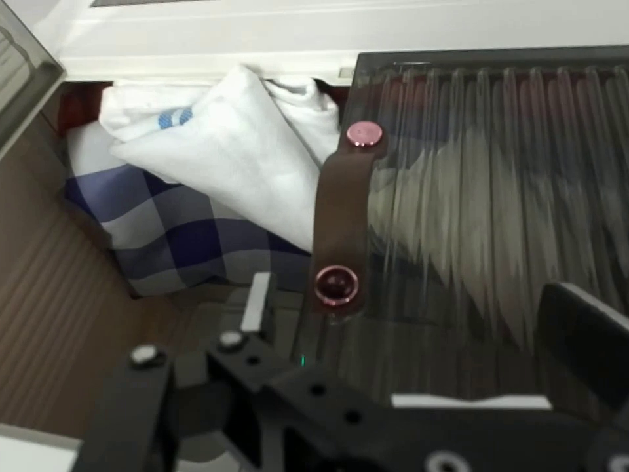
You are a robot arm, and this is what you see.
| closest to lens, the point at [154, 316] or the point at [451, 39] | The point at [451, 39] |
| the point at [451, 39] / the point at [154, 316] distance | 15 inches |
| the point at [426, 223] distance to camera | 7 inches |
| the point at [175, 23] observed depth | 12 inches |
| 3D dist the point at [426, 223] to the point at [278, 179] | 5 inches |
